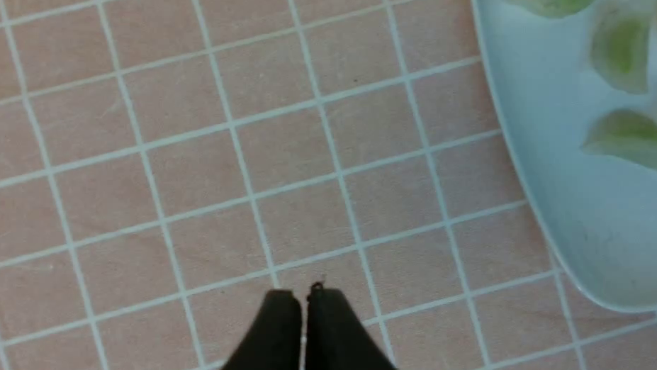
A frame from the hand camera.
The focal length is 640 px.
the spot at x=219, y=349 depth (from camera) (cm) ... 32
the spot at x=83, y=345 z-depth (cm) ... 32
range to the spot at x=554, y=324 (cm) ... 34
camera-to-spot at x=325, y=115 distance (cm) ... 33
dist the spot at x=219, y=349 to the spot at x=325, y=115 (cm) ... 13
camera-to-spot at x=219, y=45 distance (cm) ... 32
